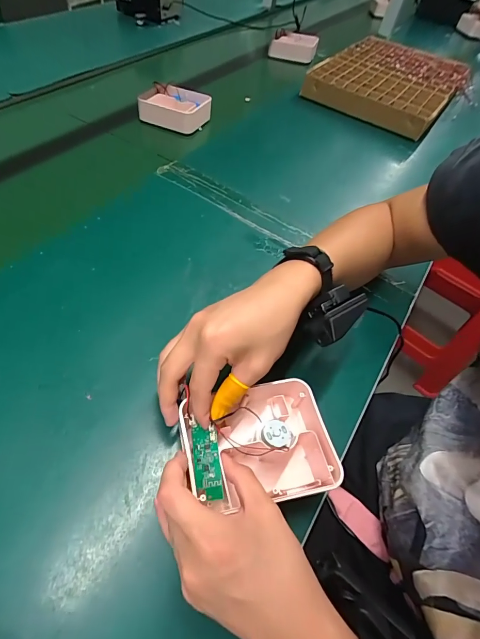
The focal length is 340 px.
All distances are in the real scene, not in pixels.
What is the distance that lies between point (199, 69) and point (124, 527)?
4.260ft

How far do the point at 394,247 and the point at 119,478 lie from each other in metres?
0.381

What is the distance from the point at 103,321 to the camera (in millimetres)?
380

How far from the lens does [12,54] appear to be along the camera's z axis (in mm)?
941

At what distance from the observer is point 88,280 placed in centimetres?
41.4

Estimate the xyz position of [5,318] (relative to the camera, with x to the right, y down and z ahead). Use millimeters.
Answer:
(-266, 0, 356)

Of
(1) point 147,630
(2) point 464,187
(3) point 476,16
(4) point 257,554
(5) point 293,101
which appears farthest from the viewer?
(3) point 476,16

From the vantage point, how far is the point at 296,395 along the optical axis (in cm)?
35.6

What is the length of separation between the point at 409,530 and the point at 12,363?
16.80 inches

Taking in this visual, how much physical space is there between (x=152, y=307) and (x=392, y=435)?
344 millimetres

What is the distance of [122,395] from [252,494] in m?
0.161

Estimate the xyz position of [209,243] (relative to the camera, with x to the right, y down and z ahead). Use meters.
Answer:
(-0.048, -0.107, 0.484)

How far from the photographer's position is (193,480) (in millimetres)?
264

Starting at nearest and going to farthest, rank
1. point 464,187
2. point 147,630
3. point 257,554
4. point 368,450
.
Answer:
point 257,554
point 147,630
point 464,187
point 368,450

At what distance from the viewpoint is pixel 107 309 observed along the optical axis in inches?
15.38

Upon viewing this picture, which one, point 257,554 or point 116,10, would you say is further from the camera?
point 116,10

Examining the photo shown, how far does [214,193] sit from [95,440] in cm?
41.0

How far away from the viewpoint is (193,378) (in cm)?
27.3

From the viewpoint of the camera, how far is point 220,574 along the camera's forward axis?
0.679 ft

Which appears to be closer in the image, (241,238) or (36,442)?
(36,442)

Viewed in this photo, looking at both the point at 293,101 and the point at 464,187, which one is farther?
the point at 293,101

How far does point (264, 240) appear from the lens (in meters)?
0.507

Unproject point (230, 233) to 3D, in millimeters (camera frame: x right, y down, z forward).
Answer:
(-18, -125, 504)
